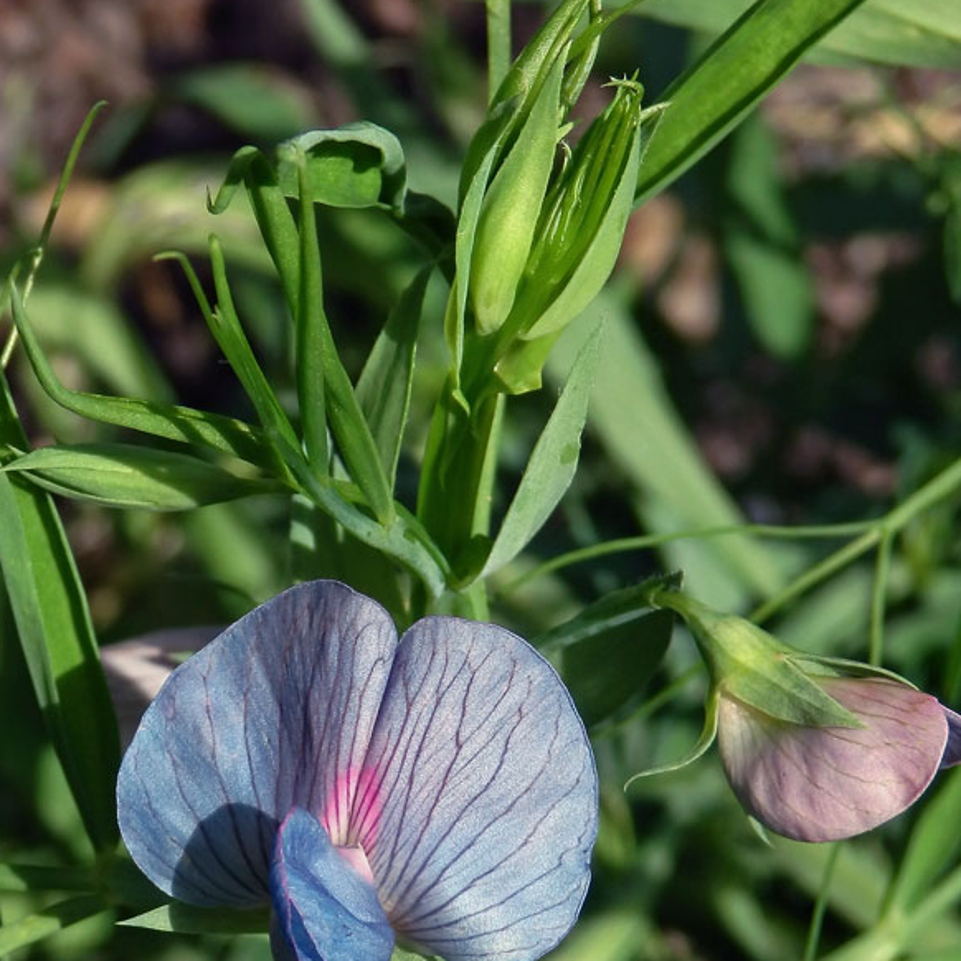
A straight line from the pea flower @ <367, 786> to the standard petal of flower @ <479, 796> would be 7 millimeters long.
